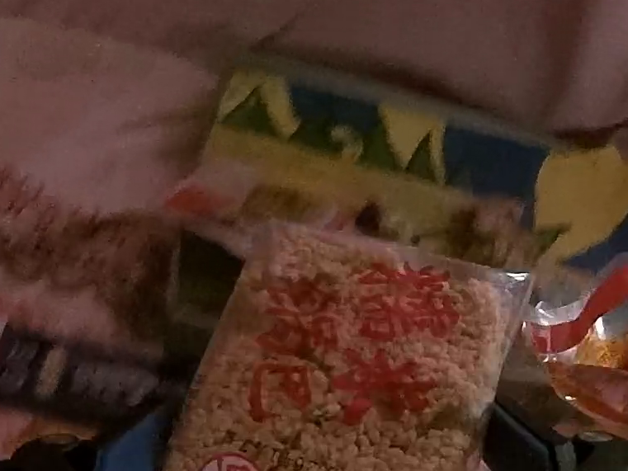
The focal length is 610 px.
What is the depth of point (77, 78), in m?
0.376
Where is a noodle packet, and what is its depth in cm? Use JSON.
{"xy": [330, 430], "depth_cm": 13.6}
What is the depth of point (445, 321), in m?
0.151
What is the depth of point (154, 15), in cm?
47.9
